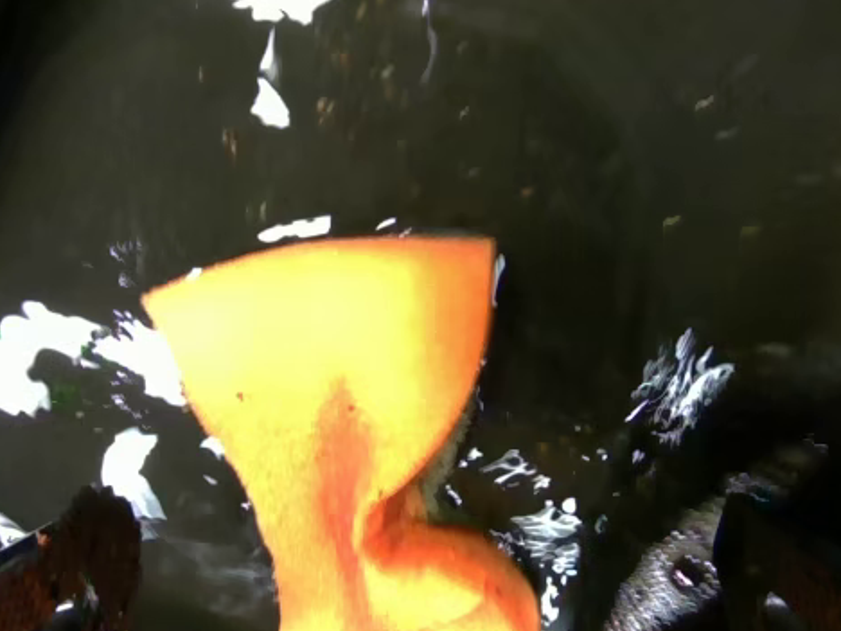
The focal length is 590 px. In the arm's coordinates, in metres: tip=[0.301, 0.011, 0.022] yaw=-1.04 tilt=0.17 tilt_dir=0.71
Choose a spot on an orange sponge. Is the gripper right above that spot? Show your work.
Orange sponge: at (324, 331)
Where the gripper would land: (422, 527)
Gap right in the picture ≈ -0.014 m
Gap up in the picture ≈ 0.035 m
Picture right, in the arm's axes = (cos(yaw), sin(yaw)) = (cos(-1.04), sin(-1.04)) = (0.506, -0.862)
Picture up, in the arm's axes = (-sin(yaw), cos(yaw)) = (0.862, 0.506)
Move = gap right × picture right + gap up × picture up = -0.014 × (0.506, -0.862) + 0.035 × (0.862, 0.506) = (0.023, 0.030) m
New position = tip + move = (0.301, 0.011) + (0.023, 0.030) = (0.324, 0.041) m
Length of the move = √(0.023² + 0.030²) = 0.038 m
Lined up (within 0.02 m)? 0.038 ≥ 0.02, so no
